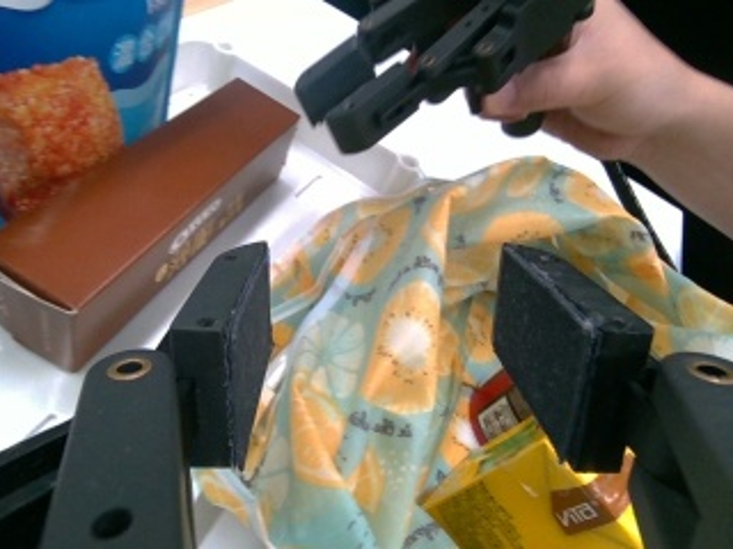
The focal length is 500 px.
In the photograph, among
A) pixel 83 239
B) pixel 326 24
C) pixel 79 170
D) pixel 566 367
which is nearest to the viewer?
pixel 566 367

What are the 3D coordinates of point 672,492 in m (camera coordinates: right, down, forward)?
(0.041, 0.029, 0.069)

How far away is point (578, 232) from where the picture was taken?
0.30m

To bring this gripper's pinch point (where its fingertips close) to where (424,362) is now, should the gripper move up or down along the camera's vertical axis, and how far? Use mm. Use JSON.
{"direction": "down", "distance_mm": 24}

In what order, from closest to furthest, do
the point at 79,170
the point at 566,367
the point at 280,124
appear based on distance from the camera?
the point at 566,367, the point at 79,170, the point at 280,124

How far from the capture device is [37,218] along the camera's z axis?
0.19 m

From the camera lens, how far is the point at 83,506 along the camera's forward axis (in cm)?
4.7

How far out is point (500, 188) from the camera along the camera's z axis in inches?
9.99

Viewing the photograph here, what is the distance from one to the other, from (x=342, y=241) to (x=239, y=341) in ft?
0.70

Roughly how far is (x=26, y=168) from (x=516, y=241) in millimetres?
234

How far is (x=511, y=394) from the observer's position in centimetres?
25.1

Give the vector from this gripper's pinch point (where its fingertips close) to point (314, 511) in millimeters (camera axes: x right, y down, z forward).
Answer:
(-18, 65, 34)

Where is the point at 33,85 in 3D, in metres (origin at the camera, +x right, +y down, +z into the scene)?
(-0.128, -0.073, 0.180)

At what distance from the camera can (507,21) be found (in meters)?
0.20

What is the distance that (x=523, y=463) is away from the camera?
165 millimetres

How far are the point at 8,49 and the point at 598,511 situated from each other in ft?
0.81

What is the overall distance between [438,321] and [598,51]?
155 mm

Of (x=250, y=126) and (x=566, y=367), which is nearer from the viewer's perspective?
(x=566, y=367)

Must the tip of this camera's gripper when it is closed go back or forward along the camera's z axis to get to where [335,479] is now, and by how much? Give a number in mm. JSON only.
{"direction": "forward", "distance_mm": 39}

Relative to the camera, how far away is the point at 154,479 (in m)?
0.05

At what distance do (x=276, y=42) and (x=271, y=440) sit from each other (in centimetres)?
40.6

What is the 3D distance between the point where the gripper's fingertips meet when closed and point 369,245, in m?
0.13

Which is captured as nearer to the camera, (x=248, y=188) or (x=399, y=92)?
(x=399, y=92)

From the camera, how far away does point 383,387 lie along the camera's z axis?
169mm

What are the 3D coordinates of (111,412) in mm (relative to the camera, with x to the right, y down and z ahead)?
(-32, 17, 59)

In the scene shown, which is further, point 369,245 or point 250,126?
point 250,126

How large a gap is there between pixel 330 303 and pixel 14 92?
0.488 ft
